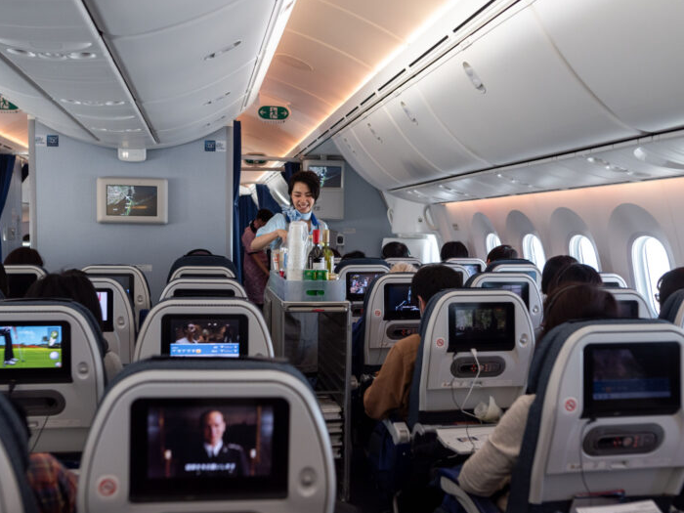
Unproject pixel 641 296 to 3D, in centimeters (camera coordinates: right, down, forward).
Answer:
(234, 32, 524)

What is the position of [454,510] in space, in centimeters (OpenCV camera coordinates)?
(55, 124, 318)

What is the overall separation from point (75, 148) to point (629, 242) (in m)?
8.00

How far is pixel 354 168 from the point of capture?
1555 cm

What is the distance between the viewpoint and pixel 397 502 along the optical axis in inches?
166

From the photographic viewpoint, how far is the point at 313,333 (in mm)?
5652

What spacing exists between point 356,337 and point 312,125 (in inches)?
400

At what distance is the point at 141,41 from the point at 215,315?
1.82 meters

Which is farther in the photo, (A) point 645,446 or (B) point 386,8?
(B) point 386,8

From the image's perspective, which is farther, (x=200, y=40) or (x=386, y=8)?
(x=386, y=8)

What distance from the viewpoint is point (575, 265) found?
5.52m

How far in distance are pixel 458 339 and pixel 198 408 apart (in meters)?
2.50

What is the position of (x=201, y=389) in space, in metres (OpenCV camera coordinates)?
(-0.38, 0.36, 1.73)

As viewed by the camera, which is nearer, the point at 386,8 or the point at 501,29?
the point at 501,29

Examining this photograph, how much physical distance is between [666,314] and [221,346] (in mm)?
3310

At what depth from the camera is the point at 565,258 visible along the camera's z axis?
7447mm

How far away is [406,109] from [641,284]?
395 cm

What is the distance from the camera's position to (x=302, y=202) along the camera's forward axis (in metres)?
5.26

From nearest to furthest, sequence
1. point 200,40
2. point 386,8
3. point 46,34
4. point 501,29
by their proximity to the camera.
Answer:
point 46,34
point 200,40
point 501,29
point 386,8

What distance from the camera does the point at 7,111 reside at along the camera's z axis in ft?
42.8

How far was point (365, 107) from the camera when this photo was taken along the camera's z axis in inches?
409

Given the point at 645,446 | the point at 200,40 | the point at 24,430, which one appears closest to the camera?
the point at 24,430

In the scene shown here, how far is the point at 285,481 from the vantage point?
1.80 metres
